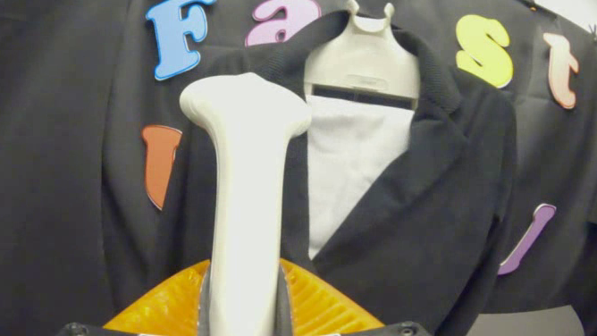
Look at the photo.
[request] Let me know whether point (160,172) is farther from the camera than 49cm. (Y/N)
[reply] Y
[request] how far behind point (417,231), depth-wise, is point (28,148)?
[reply] roughly 22.2cm
[request] How far back from the lens is point (271,54)?
[reply] roughly 31.9cm
[request] camera distance: point (180,177) less than point (342,85)? (Y/N)
[reply] N
[request] In this picture, how far from the camera is point (323,317)?
[reply] roughly 9.3cm
